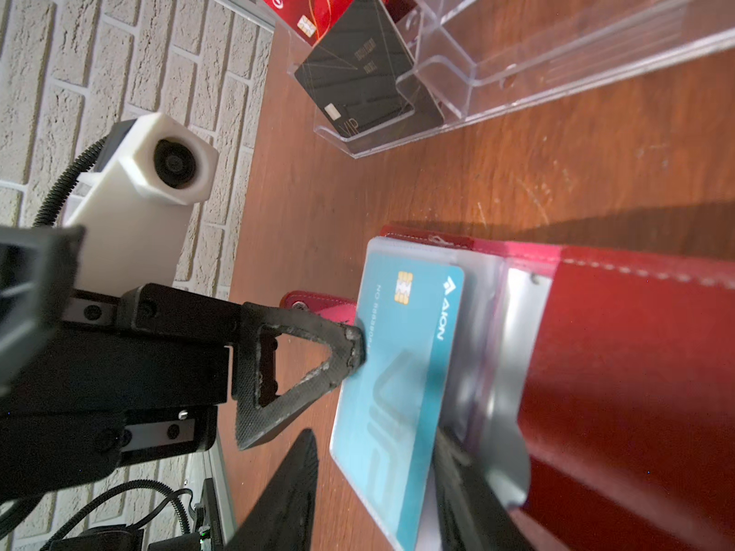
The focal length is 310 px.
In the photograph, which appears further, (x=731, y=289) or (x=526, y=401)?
(x=526, y=401)

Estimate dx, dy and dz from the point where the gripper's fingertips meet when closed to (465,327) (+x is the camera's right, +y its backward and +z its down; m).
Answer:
(0.029, 0.000, -0.033)

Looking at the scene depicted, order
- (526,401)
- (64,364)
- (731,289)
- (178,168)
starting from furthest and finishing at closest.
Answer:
(178,168), (64,364), (526,401), (731,289)

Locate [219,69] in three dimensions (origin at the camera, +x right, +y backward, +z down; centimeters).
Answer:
(-28.0, -59.0, -36.8)

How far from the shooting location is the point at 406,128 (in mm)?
149

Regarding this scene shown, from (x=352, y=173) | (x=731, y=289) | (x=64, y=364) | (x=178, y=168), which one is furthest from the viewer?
(x=352, y=173)

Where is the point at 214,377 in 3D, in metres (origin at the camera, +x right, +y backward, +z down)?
(-0.075, -0.155, 0.047)

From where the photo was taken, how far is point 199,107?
578mm

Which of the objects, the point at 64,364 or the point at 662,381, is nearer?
the point at 662,381

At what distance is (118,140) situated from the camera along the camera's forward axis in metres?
0.145

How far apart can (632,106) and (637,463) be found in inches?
3.13

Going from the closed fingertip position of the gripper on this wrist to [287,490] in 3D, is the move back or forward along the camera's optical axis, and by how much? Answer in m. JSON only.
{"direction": "back", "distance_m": 0.026}

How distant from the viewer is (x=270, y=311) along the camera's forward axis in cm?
15.7

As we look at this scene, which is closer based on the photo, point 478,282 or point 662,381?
point 662,381

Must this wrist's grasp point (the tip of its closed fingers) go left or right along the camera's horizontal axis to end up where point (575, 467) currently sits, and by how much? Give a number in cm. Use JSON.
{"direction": "right", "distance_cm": 5.0}

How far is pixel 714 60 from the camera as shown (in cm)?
6.5

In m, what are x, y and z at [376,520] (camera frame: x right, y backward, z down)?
(0.003, -0.106, 0.077)

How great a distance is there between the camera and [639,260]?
0.233 feet

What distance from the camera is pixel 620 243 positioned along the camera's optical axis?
0.247ft

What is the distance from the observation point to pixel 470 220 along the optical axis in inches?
4.61

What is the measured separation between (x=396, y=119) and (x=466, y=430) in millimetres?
124

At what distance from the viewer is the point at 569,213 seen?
8.7 centimetres

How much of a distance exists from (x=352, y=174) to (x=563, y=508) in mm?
186

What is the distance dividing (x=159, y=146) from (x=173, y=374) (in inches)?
3.77

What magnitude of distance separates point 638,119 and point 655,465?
0.075m

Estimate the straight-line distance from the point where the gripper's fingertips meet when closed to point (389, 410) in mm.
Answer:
19

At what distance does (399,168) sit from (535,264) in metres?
0.093
